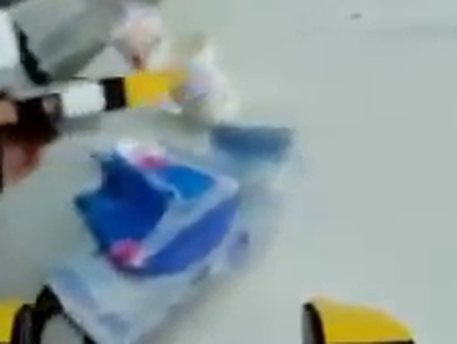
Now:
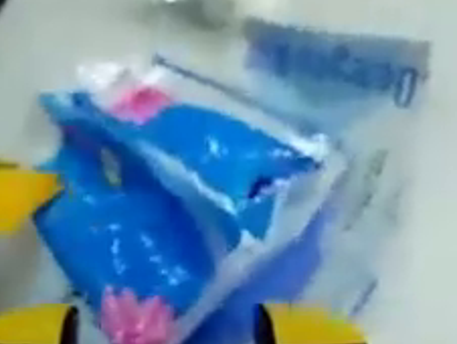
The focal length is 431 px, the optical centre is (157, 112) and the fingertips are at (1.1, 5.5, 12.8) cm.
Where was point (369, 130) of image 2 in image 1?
[258, 178]
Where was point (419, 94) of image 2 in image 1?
[286, 159]
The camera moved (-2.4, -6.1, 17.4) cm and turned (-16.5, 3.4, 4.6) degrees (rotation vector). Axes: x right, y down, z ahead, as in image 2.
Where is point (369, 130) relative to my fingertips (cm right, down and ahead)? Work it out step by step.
Same point in image 1: (258, 178)
Lens distortion: too large to triangulate
Estimated depth ≈ 15.2 cm
Right of the camera ≈ 8.2 cm
Down from the camera ≈ 0.7 cm
From the fingertips = (right, down, depth) - fingertips = (8.2, 0.7, 15.2) - (1.1, 5.5, 12.8) = (7.1, -4.8, 2.4) cm
Between the fingers? no
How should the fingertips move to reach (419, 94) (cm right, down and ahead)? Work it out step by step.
Same point in image 1: (286, 159)
Lens distortion: too large to triangulate
Estimated depth ≈ 14.2 cm
Right of the camera ≈ 10.0 cm
Down from the camera ≈ -0.7 cm
From the fingertips = (right, down, depth) - fingertips = (10.0, -0.7, 14.2) - (1.1, 5.5, 12.8) = (8.9, -6.2, 1.4) cm
Between the fingers? no
